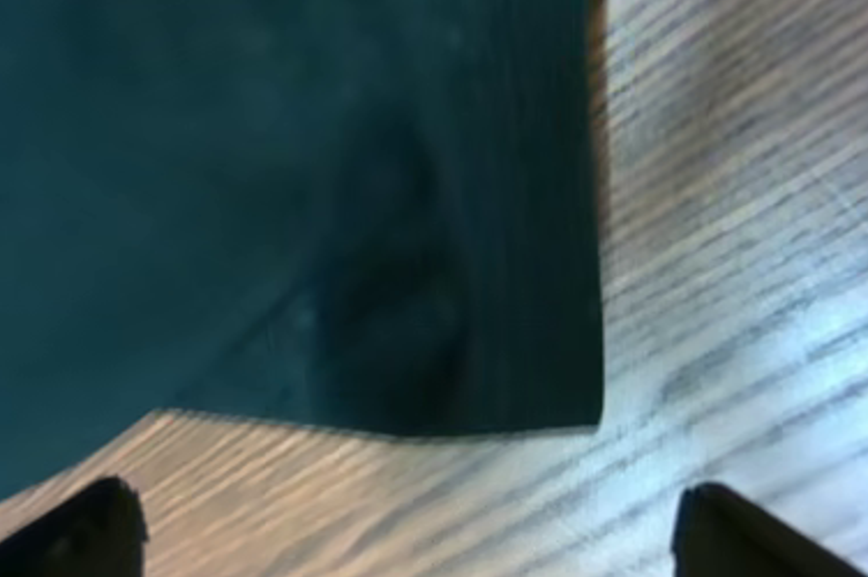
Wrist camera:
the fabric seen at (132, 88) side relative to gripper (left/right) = left
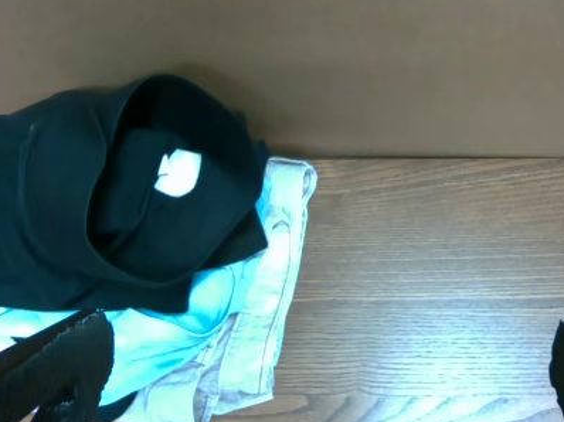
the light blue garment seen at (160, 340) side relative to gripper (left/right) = left
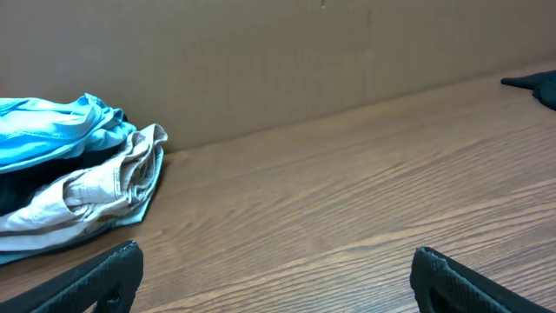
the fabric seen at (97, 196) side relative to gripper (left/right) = left
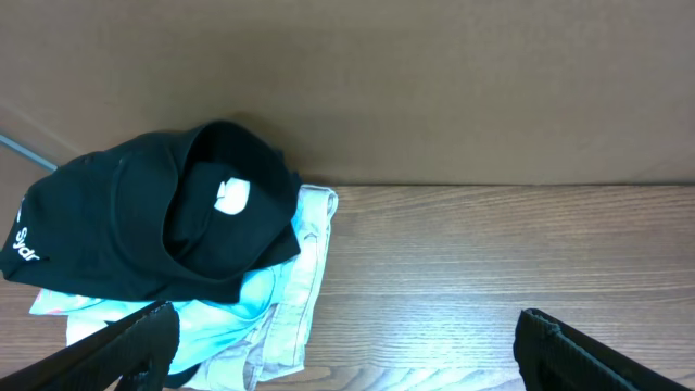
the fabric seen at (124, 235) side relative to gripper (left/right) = left
